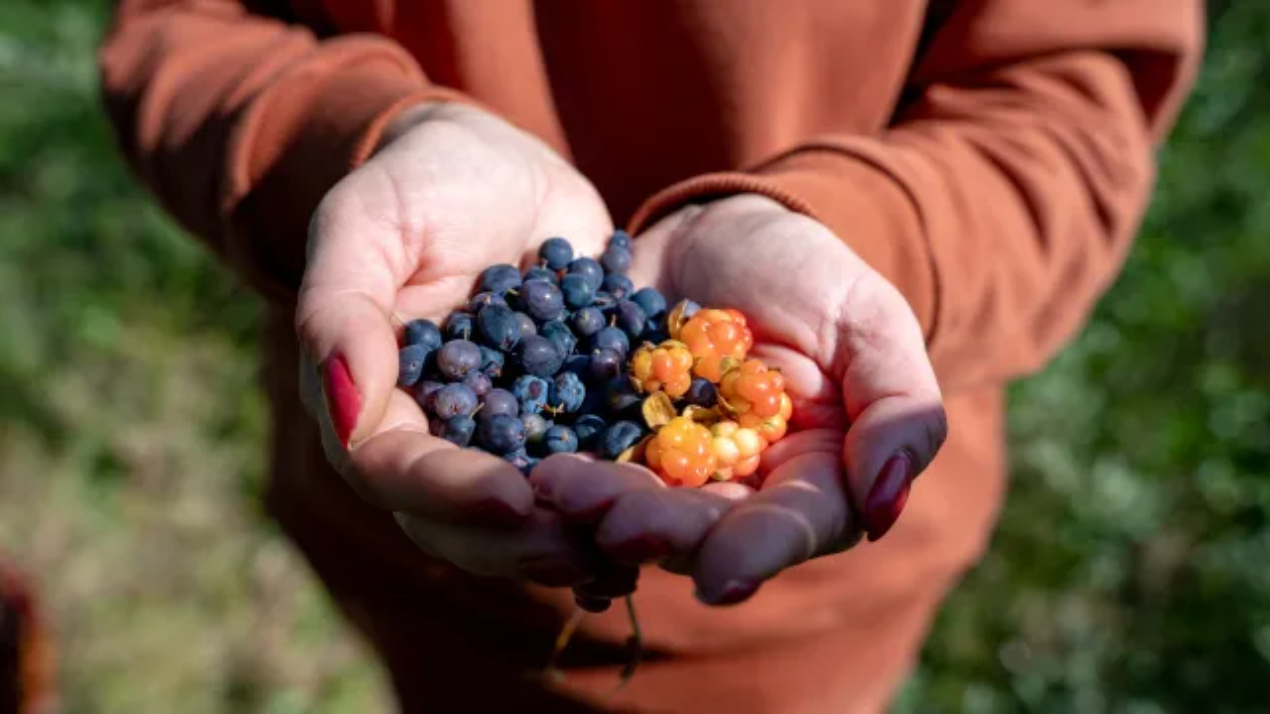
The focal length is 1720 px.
The actual length of the pile of berries is close to 105 mm.
The estimated depth of the pile of berries from the camera is 470 mm.
